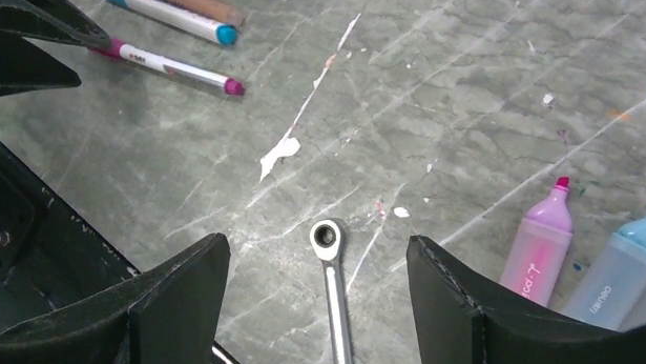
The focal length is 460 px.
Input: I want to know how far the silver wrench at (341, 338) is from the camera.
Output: Roughly 25.6cm.
